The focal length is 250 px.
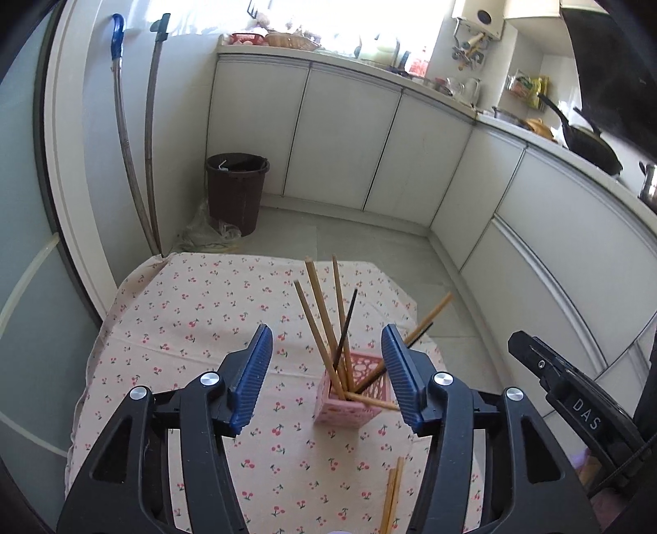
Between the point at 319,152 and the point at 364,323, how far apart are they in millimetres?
852

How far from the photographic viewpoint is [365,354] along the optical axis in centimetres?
30.1

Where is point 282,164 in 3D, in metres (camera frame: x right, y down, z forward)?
(-0.208, -0.467, 1.068)

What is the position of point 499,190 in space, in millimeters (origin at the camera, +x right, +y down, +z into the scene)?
(681, -311, 811)

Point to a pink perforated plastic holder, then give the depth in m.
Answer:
(348, 404), 0.242 m

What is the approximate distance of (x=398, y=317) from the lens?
0.489 meters

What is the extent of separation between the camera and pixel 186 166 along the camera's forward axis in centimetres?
81.9

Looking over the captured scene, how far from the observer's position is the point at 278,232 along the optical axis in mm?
1103

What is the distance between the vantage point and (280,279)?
0.496 metres

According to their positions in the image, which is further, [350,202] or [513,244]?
[350,202]

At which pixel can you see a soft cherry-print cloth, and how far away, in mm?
[196,312], 390 mm

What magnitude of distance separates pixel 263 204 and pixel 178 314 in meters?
0.912

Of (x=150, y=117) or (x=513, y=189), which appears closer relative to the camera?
(x=150, y=117)

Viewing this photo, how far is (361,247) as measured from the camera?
1.166 meters

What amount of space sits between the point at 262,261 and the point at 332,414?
0.348m

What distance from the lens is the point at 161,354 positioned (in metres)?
0.315

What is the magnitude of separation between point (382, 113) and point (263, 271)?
0.875 metres

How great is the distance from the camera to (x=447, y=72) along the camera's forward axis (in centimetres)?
114.5

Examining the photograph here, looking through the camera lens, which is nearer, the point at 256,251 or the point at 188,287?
the point at 188,287
